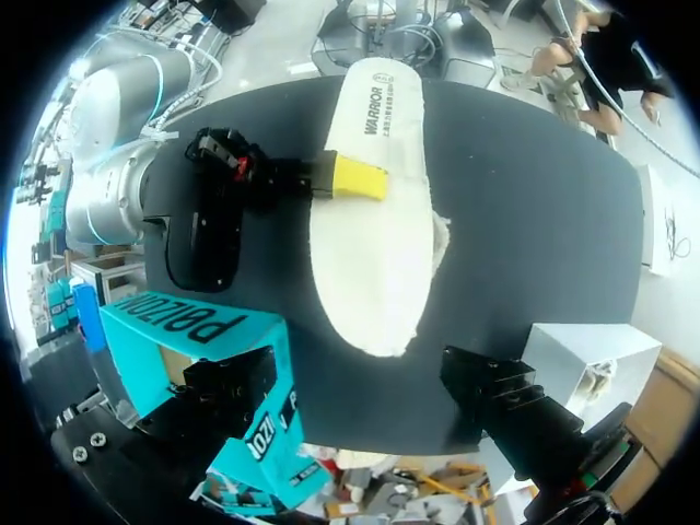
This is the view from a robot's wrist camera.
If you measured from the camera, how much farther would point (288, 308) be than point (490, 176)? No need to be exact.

0.07 meters

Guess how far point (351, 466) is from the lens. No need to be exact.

1.02 meters

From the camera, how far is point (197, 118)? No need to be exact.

0.30 meters

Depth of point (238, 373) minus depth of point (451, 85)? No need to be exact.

-0.18 meters

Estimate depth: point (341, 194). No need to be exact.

0.14 meters

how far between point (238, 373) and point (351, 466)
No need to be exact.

1.49 meters

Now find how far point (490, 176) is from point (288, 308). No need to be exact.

0.35 meters

